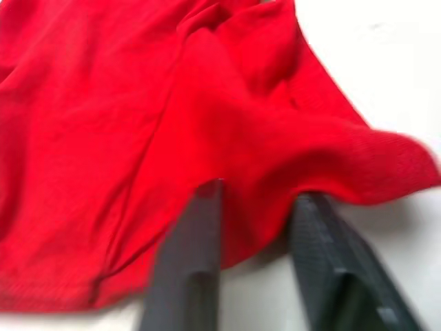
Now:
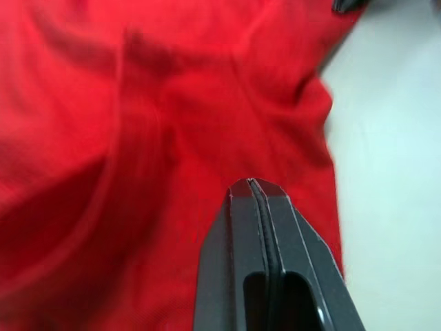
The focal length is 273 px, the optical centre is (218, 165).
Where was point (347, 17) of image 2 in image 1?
out of view
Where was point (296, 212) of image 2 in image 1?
on the gripper
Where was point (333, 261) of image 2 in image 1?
on the gripper
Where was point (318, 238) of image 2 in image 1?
on the gripper
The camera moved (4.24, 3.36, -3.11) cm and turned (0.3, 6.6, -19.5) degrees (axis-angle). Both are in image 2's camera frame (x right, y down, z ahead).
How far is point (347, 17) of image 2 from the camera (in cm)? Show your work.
Match in image 1: out of view, so can't triangulate
Depth by eye ≈ 17.7 cm
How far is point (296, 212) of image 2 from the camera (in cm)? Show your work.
Match in image 1: it moves with the camera, so can't triangulate
Depth by eye ≈ 6.9 cm
